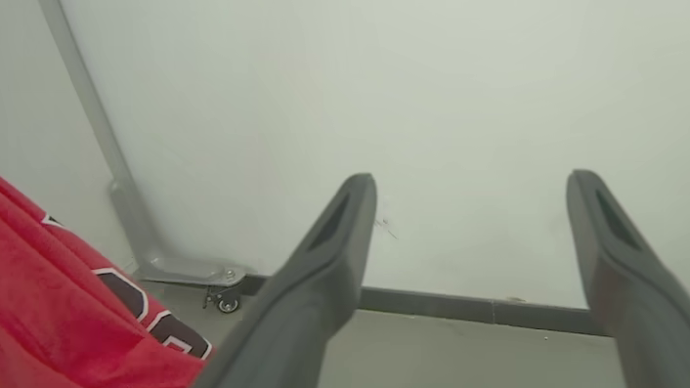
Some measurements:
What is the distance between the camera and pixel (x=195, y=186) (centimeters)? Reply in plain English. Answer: The distance between the lens and pixel (x=195, y=186) is 96.4 cm.
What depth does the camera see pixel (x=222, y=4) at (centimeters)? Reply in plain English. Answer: Relative to the camera, pixel (x=222, y=4) sits at a depth of 74.6 cm.
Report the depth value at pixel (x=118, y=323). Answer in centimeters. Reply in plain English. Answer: The distance from the camera to pixel (x=118, y=323) comes out to 26.6 cm.
